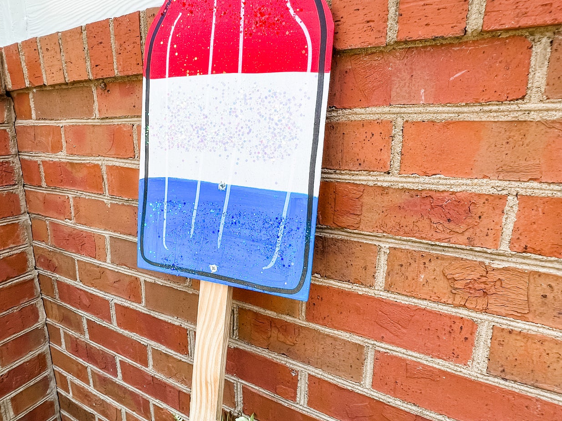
The white middle section of popsicle near (235, 128) to the wooden stake near (205, 418), how far? Tell me briefly.
Answer:
Around 33.2 centimeters.
How far off is the wooden stake near (205, 418) from whoever took this picture? Tell me briefly.
Answer:
Close to 51.2 centimeters.
Find the distance between the brick near (432, 74) and the camera. Tell me briefly.
Answer:
The brick near (432, 74) sits about 41.3 centimeters away.
How far is the white middle section of popsicle near (235, 128) from me, looking through this camera? Tell me briefly.
Answer:
The camera is 46.1 centimeters from the white middle section of popsicle near (235, 128).
What is the depth value of point (276, 96)? Tell me briefly.
Answer:
I'd estimate 43.8 centimeters.
Depth ordering question: the painted popsicle yard stake near (232, 122) in front of point (526, 18) relative to the camera? True or false?
Answer:
false
I want to know how far point (330, 328) is from the camera. Tell me briefly.
Answer:
Its depth is about 51.8 centimeters.
